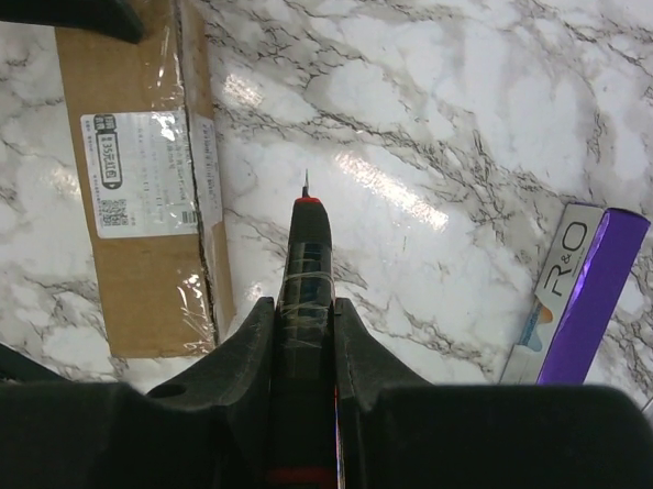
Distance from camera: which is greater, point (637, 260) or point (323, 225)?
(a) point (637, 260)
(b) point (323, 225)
(a) point (637, 260)
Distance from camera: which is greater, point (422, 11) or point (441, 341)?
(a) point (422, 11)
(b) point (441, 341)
(b) point (441, 341)
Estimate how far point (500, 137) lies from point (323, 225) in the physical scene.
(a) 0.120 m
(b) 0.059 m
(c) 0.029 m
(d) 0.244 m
(d) 0.244 m
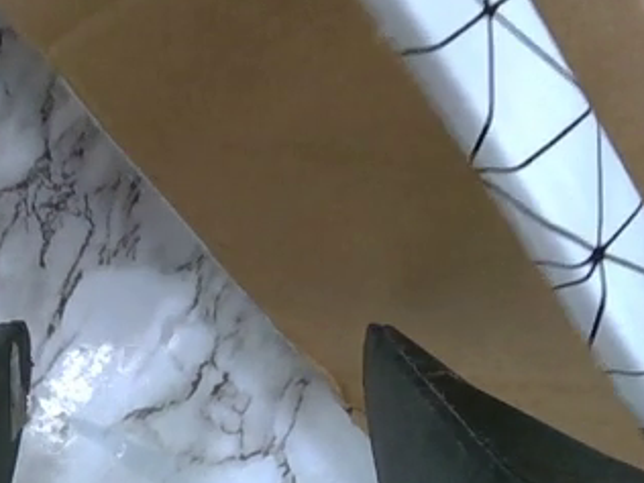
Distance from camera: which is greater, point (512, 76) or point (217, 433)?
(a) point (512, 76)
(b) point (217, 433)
(b) point (217, 433)
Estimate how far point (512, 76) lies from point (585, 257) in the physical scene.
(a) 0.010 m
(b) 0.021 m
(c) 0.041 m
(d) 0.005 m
(c) 0.041 m
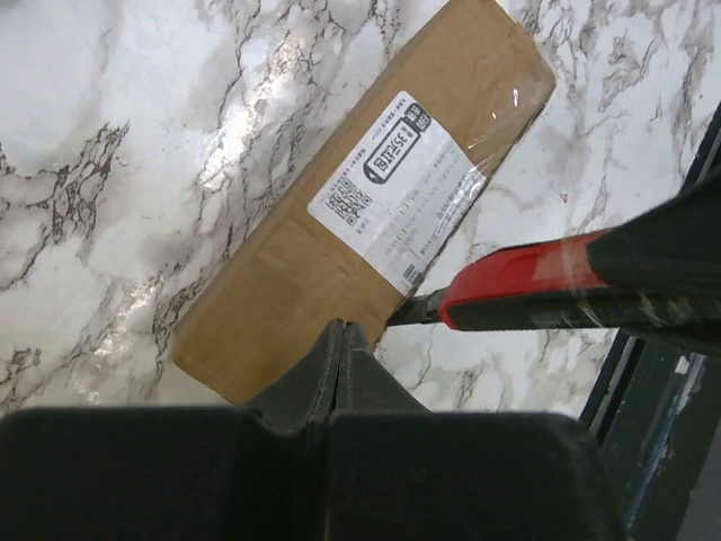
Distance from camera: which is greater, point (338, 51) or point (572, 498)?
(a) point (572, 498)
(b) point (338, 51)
(b) point (338, 51)
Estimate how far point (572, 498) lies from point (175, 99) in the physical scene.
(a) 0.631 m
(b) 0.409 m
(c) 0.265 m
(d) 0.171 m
(c) 0.265 m
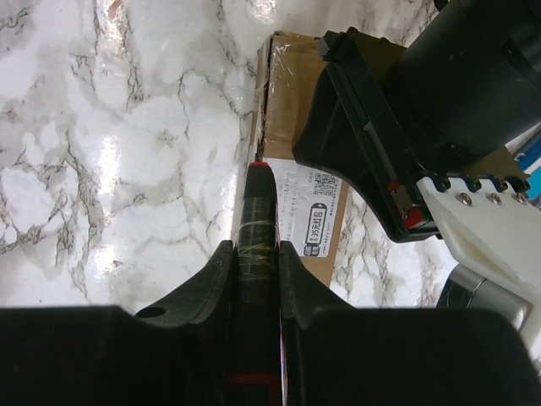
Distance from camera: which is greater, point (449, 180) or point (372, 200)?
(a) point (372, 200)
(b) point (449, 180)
(a) point (372, 200)
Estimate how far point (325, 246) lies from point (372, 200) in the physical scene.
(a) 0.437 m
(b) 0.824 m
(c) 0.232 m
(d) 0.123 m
(d) 0.123 m
